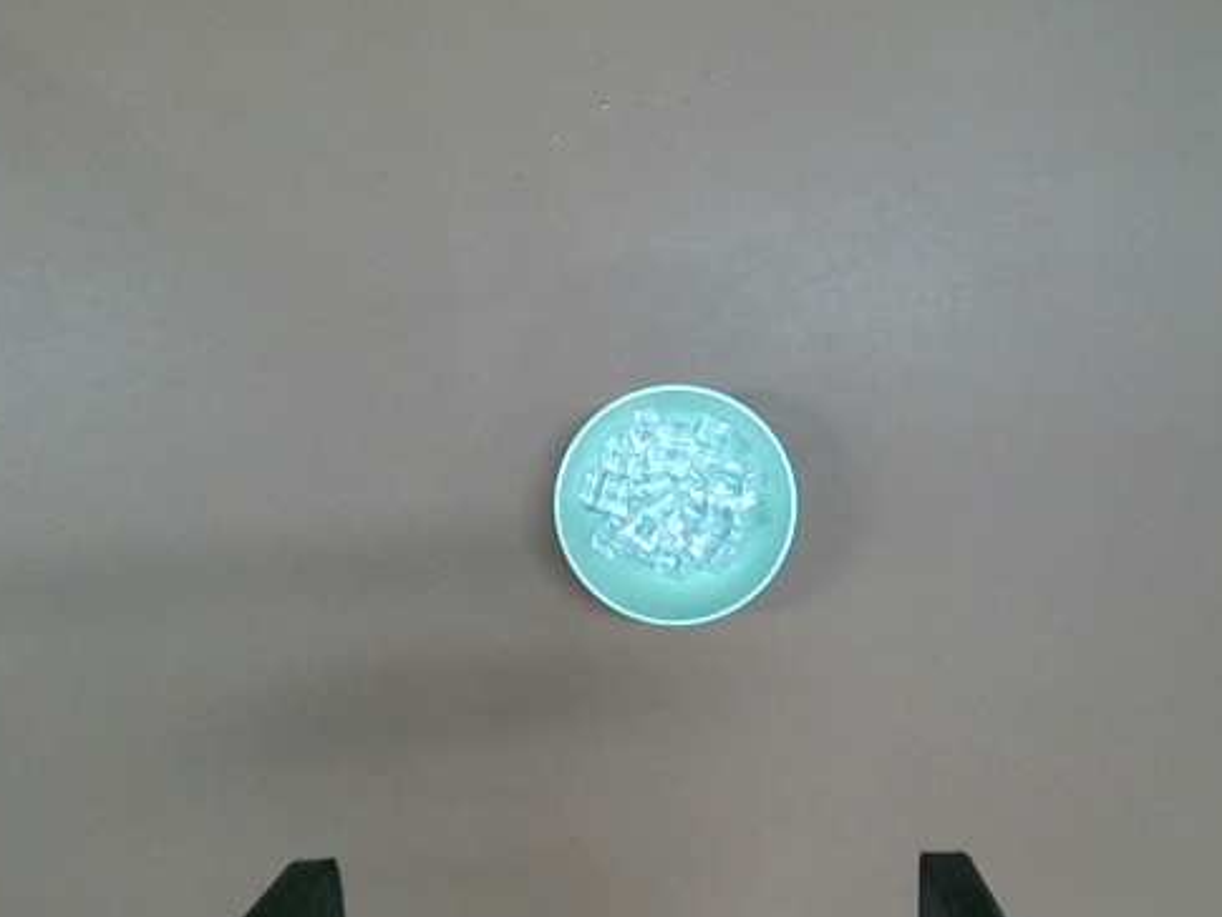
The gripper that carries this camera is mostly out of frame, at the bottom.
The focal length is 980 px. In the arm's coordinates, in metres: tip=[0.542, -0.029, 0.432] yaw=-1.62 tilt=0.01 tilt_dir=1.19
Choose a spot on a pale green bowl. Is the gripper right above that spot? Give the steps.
Pale green bowl: at (643, 595)
Going straight down, the gripper lands at: (675, 539)
Gap right in the picture ~ -0.019 m
Gap up in the picture ~ -0.033 m
Picture right, in the arm's axes = (cos(yaw), sin(yaw)) = (cos(-1.62), sin(-1.62)) = (-0.049, -0.999)
Picture up, in the arm's axes = (-sin(yaw), cos(yaw)) = (0.999, -0.049)
Move = gap right * picture right + gap up * picture up = -0.019 * (-0.049, -0.999) + (-0.033) * (0.999, -0.049) = (-0.032, 0.021) m
Target = tip + move = (0.542, -0.029) + (-0.032, 0.021) = (0.510, -0.008) m
Distance to move = sqrt((-0.032)**2 + 0.021**2) = 0.038 m
Lined up (within 0.02 m)? 0.038 >= 0.02, so no
